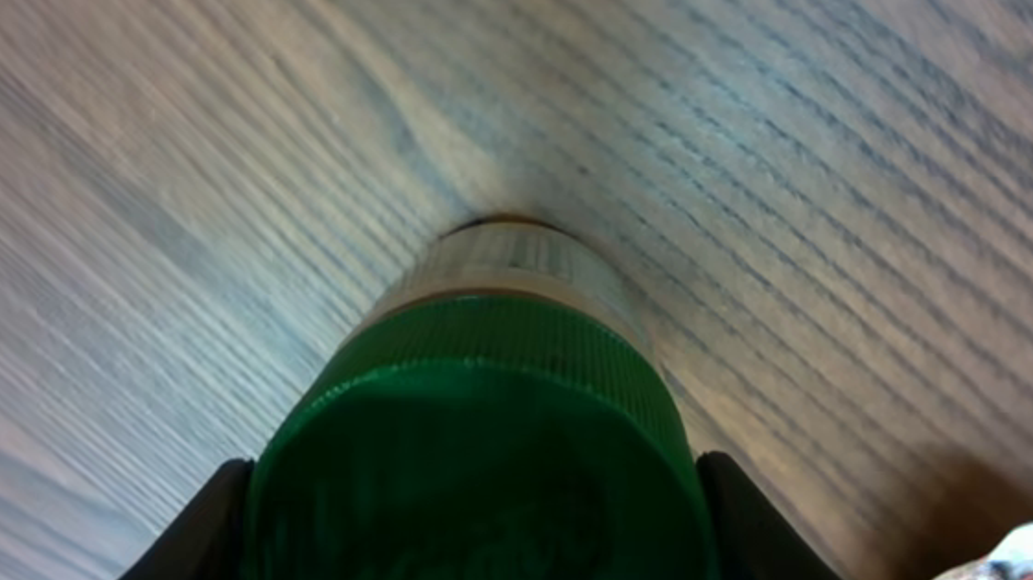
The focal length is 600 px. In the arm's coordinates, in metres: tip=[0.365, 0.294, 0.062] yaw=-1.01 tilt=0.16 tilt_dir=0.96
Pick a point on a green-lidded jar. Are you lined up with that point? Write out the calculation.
Green-lidded jar: at (474, 477)
Spot straight below the gripper: (501, 489)
Error right in the image ≈ -0.002 m
Error up in the image ≈ 0.016 m
Image right, in the arm's axes = (cos(yaw), sin(yaw)) = (cos(-1.01), sin(-1.01)) = (0.532, -0.847)
Image up, in the arm's axes = (-sin(yaw), cos(yaw)) = (0.847, 0.532)
Move = error right × image right + error up × image up = -0.002 × (0.532, -0.847) + 0.016 × (0.847, 0.532) = (0.012, 0.010) m
New position = tip + move = (0.365, 0.294) + (0.012, 0.010) = (0.377, 0.304) m
Length of the move = √(0.012² + 0.010²) = 0.016 m
Lined up (within 0.02 m)? 0.016 < 0.02, so yes
